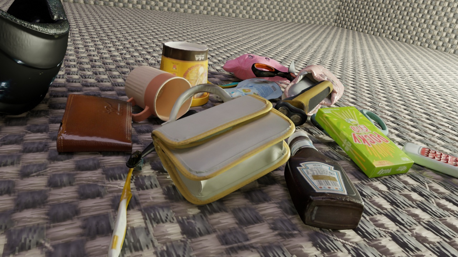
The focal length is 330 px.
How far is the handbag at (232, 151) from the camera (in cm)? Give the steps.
Endpoints: (173, 181), (289, 119)
Actual size ≈ 17.7 cm
Apparent size = √((289 - 173)² + (181 - 119)²) = 132 px
Distance from the camera = focal length · actual size / apparent size = 330 · 17.7 / 132 = 44.2 cm
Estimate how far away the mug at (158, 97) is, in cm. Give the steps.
Endpoints: (124, 86), (191, 86)
Actual size ≈ 12.3 cm
Apparent size = 191 - 124 = 67 px
Distance from the camera = focal length · actual size / apparent size = 330 · 12.3 / 67 = 60.6 cm
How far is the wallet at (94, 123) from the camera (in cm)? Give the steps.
Endpoints: (59, 126), (131, 126)
Actual size ≈ 11.0 cm
Apparent size = 131 - 59 = 72 px
Distance from the camera = focal length · actual size / apparent size = 330 · 11.0 / 72 = 50.4 cm
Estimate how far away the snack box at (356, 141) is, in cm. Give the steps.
Endpoints: (332, 107), (397, 174)
Actual size ≈ 15.9 cm
Apparent size = √((397 - 332)² + (174 - 107)²) = 93 px
Distance from the camera = focal length · actual size / apparent size = 330 · 15.9 / 93 = 56.4 cm
